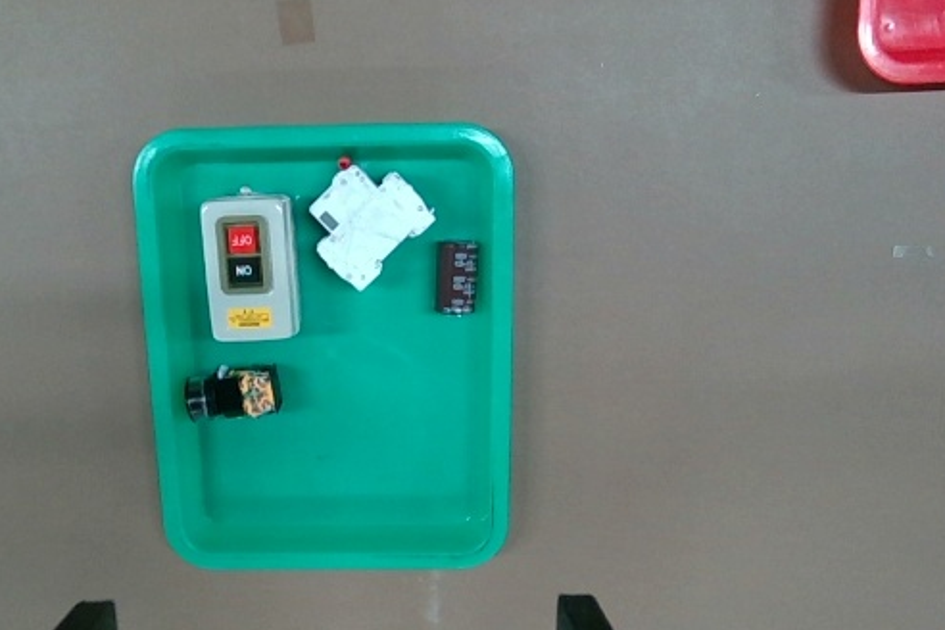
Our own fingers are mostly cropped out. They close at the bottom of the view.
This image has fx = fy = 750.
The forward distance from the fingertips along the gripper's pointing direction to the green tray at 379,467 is 41 cm.
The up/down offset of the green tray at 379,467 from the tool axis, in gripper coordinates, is 8 cm down.
